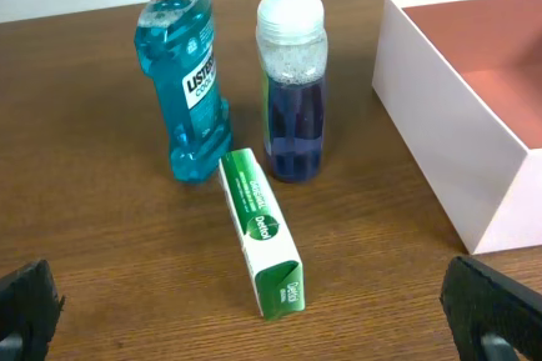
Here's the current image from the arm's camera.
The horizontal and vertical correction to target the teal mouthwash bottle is 4.7 cm left and 2.1 cm up.
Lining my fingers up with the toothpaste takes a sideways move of 0.4 cm right.
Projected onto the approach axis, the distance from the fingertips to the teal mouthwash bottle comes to 16.7 cm.
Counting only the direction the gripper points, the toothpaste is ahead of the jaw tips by 9.9 cm.
